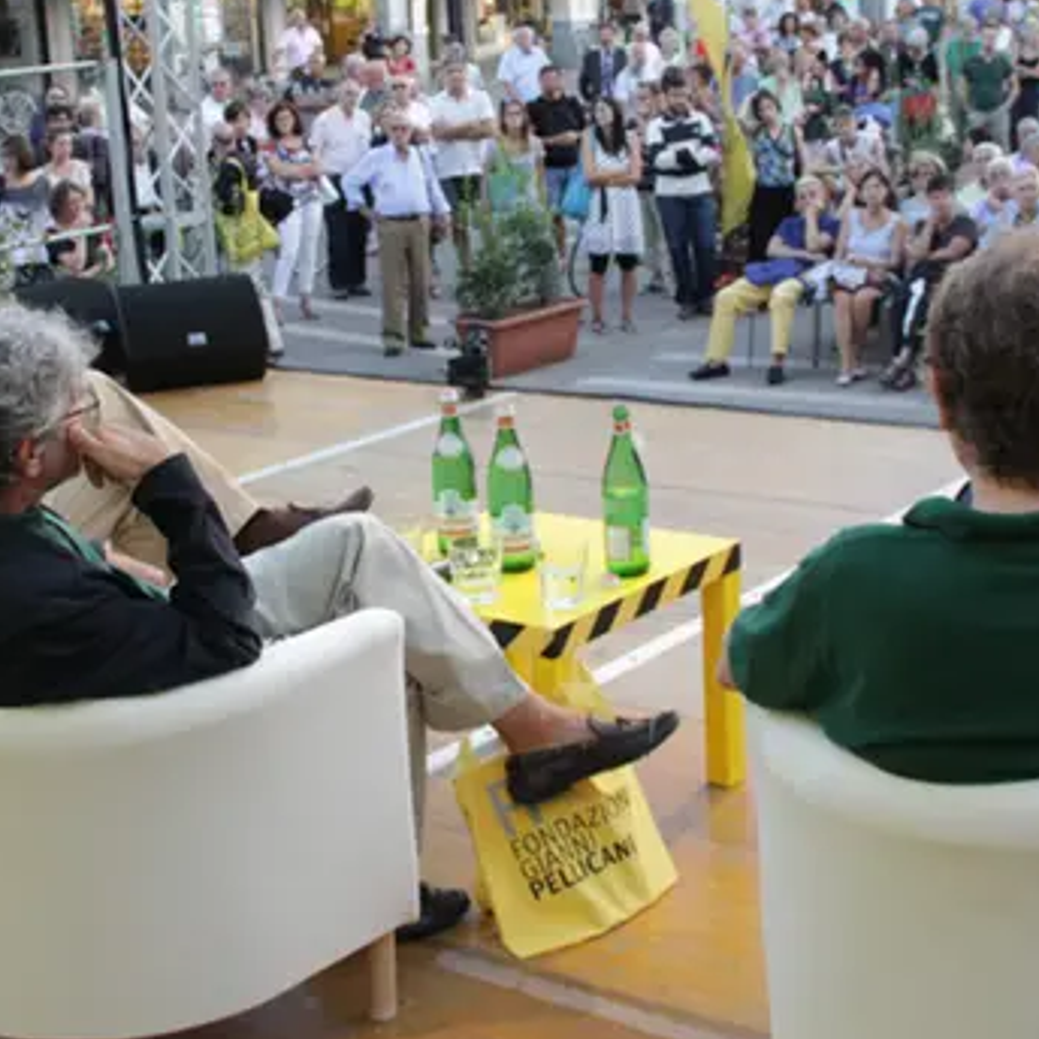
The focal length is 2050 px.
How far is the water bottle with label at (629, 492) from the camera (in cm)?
427.7
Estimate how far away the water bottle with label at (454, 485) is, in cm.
439.8
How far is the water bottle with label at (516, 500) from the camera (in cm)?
434.8
